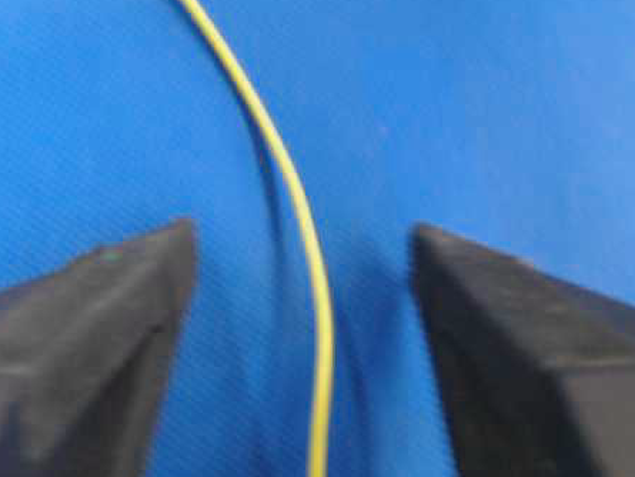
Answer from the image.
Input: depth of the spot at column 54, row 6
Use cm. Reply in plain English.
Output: Looks like 14.6 cm.
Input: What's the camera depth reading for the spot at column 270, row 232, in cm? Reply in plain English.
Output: Roughly 14.8 cm from the viewpoint.
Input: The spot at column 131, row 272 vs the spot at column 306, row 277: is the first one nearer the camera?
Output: yes
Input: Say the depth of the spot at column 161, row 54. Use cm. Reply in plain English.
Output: 15.0 cm from the camera.
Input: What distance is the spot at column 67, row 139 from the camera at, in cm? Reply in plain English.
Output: Maybe 14.1 cm.
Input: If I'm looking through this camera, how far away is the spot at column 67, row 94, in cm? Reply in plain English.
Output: Roughly 14.3 cm.
